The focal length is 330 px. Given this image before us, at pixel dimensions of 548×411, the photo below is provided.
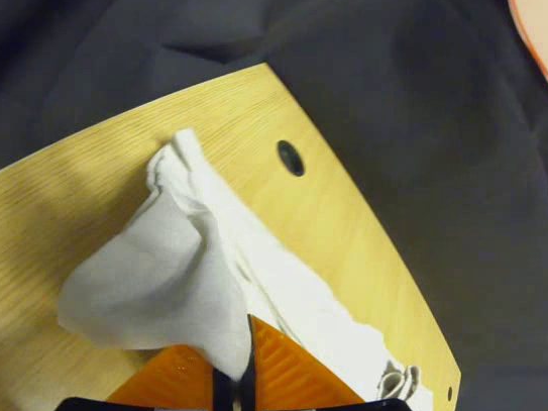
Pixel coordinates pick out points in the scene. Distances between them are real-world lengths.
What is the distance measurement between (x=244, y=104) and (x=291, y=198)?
0.154 metres

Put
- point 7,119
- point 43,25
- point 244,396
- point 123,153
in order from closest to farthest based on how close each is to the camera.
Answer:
point 244,396 → point 123,153 → point 43,25 → point 7,119

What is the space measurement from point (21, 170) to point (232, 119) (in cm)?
25.7

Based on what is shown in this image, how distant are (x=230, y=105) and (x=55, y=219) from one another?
274 millimetres

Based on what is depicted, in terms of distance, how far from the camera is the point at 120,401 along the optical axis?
0.222ft

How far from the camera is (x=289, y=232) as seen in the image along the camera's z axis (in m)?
0.361

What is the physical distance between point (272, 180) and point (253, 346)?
286 millimetres

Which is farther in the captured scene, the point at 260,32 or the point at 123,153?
the point at 260,32

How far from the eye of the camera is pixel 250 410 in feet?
0.238

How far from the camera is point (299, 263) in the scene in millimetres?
322

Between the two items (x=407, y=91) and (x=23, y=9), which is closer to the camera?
(x=23, y=9)

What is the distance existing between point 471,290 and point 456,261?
120 mm

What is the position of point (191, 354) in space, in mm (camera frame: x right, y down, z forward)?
(-28, 62, 102)

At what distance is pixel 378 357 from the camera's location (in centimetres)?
38.4

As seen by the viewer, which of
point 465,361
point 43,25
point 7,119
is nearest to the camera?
point 43,25

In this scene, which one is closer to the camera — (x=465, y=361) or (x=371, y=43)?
(x=371, y=43)

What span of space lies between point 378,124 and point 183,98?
0.345 m

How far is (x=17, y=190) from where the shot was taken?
0.143 meters

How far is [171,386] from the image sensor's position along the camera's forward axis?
0.262 ft

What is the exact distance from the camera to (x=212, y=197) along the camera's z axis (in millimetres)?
269

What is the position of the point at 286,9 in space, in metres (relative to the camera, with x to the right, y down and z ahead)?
(0.027, -0.316, 0.378)

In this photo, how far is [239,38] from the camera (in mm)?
399

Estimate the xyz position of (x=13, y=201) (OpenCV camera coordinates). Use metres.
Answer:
(-0.148, 0.001, 0.139)
